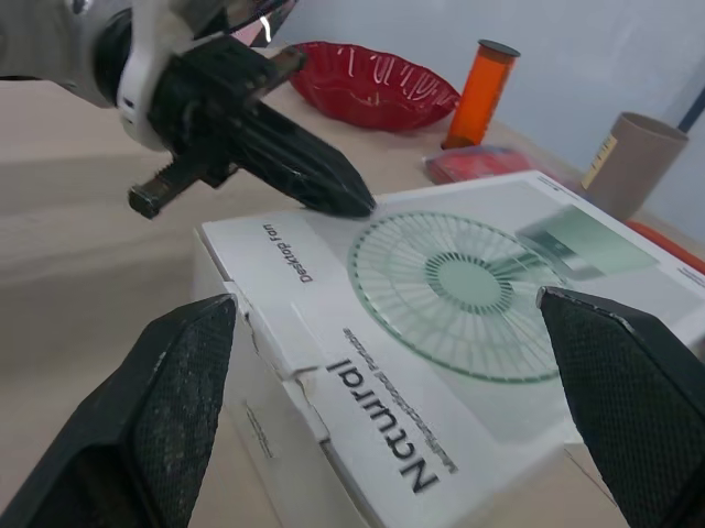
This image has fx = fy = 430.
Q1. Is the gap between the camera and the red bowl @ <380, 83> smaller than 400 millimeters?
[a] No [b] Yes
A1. [a] No

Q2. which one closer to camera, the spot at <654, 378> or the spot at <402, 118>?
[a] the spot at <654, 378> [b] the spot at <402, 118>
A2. [a] the spot at <654, 378>

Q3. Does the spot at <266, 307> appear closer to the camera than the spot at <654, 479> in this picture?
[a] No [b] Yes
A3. [a] No

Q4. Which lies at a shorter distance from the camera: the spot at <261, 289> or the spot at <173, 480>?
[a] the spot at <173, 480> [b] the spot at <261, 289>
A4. [a] the spot at <173, 480>

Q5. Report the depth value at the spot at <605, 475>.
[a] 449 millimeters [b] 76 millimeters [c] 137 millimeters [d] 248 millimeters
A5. [b] 76 millimeters

